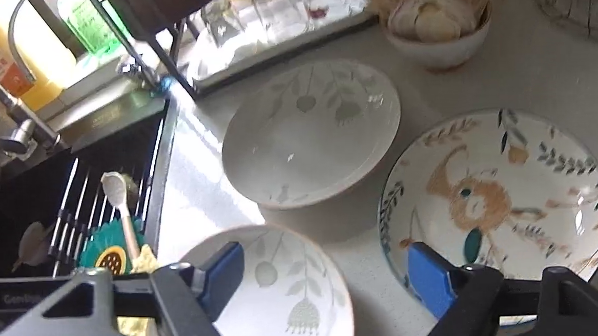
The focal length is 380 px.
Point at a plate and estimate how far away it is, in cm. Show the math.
Position in the image: (306, 138)
Opposite edges: (234, 186), (388, 79)
Span in the image = sqrt((388 - 234)^2 + (186 - 79)^2) = 188 px
Real span ≈ 18.1 cm
Distance from the camera = focal length * real span / span in the image = 380 * 18.1 / 188 = 36.6 cm
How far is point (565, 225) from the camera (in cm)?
24.4
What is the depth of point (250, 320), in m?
0.292
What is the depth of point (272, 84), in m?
0.420
